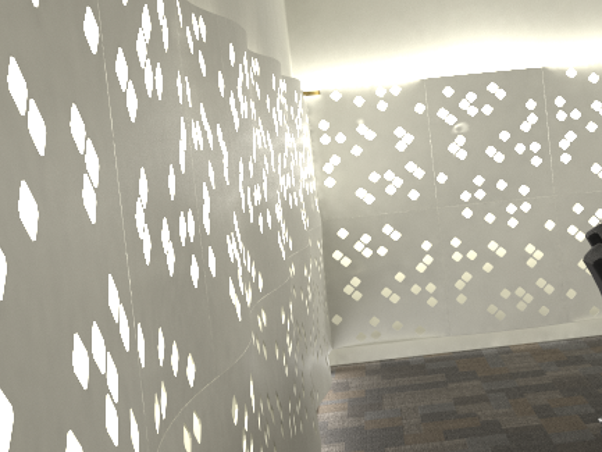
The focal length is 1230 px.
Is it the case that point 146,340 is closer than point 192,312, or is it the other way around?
point 146,340

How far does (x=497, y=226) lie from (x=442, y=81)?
0.78m

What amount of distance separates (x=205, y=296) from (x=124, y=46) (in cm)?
61

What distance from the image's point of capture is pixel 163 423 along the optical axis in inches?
65.3

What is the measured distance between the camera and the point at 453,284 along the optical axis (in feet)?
20.3

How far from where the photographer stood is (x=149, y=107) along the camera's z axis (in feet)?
5.36

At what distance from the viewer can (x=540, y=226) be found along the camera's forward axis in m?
6.14

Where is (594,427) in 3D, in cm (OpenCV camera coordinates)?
(106, 74, 442)

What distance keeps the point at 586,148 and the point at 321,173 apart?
4.38 feet

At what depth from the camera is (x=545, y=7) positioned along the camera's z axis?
20.3ft

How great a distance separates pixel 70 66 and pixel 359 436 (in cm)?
365

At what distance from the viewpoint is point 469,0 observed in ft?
20.4

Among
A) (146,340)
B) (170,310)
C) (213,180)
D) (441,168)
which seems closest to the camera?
(146,340)

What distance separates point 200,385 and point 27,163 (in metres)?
0.93

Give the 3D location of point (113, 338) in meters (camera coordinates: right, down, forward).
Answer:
(-0.19, 0.11, 1.29)

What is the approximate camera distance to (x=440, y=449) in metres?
4.40

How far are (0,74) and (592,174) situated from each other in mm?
5329

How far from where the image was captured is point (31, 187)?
42.3 inches

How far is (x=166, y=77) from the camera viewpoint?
1.78 meters

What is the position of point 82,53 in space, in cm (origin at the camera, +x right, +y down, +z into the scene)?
(-23, -18, 133)

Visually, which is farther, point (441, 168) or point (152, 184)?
point (441, 168)

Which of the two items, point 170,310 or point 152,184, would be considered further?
point 170,310

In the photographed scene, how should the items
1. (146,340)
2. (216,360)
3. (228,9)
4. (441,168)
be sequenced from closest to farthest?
(146,340) → (216,360) → (228,9) → (441,168)
